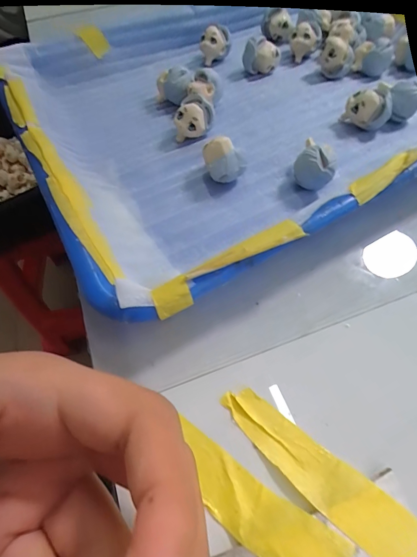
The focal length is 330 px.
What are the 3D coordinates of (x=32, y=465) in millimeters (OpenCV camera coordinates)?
(-50, 53, 93)

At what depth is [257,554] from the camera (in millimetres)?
111

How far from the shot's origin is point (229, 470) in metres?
0.127

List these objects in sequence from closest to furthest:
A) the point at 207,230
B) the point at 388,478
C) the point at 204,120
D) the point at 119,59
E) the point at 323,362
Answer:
1. the point at 388,478
2. the point at 323,362
3. the point at 207,230
4. the point at 204,120
5. the point at 119,59

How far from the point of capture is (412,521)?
11.5 centimetres

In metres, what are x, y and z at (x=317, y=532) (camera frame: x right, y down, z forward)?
(0.037, 0.087, 0.112)

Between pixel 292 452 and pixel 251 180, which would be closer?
pixel 292 452

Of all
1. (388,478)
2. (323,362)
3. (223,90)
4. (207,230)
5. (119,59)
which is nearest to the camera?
(388,478)

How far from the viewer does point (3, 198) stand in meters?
0.451

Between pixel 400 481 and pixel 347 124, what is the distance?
21.1cm

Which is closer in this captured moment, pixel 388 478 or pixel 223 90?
pixel 388 478

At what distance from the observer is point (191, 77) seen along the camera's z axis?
0.229m

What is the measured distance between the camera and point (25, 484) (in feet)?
0.311

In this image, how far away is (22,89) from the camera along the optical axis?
250 millimetres

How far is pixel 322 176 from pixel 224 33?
17.2 cm

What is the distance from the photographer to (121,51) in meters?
0.263

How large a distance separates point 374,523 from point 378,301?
0.092 meters

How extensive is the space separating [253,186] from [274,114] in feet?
0.231

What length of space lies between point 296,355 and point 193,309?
54 millimetres

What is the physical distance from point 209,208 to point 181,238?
2.5cm

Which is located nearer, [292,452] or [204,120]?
[292,452]

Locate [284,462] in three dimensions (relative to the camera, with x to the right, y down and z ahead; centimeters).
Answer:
(2.9, 7.1, 12.7)

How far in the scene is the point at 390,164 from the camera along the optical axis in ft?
0.550
